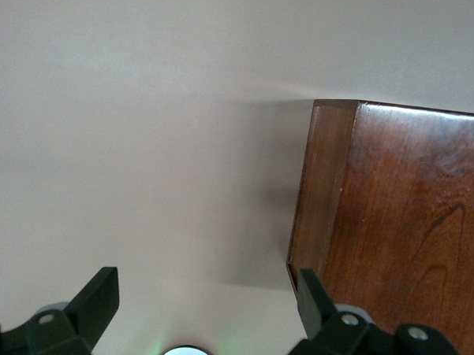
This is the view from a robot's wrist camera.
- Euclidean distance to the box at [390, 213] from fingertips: 321 millimetres
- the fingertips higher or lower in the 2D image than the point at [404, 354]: higher
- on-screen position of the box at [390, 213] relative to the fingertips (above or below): above
